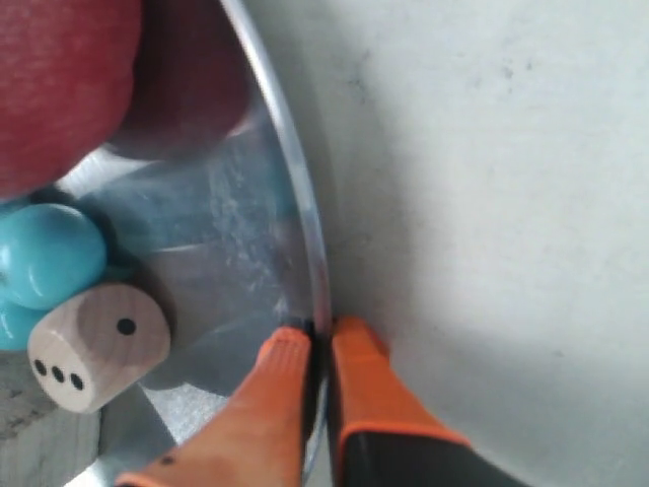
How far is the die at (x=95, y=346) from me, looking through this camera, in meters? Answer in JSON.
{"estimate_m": 0.131}
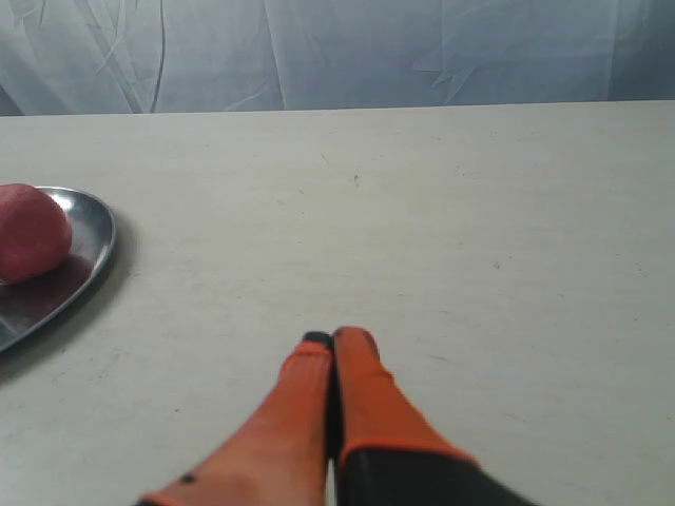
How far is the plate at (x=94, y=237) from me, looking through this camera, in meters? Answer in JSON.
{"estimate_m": 0.468}
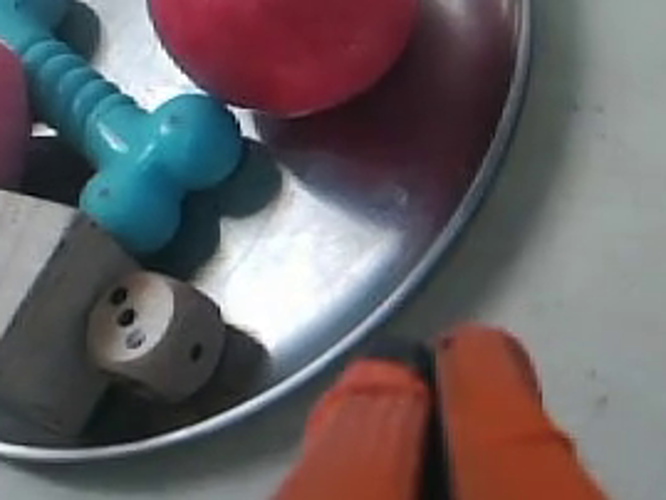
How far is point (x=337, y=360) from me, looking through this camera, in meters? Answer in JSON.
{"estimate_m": 0.357}
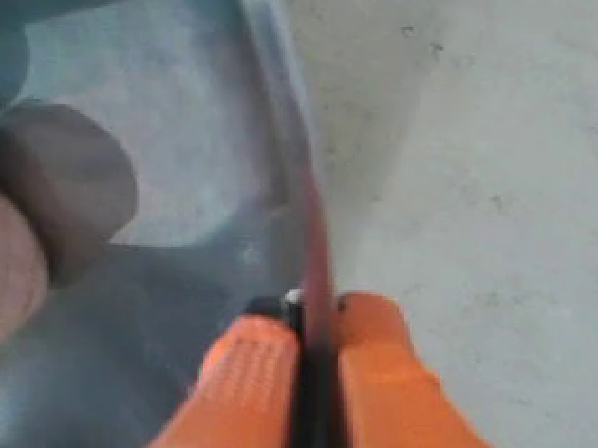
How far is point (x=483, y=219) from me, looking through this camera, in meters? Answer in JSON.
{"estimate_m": 0.189}
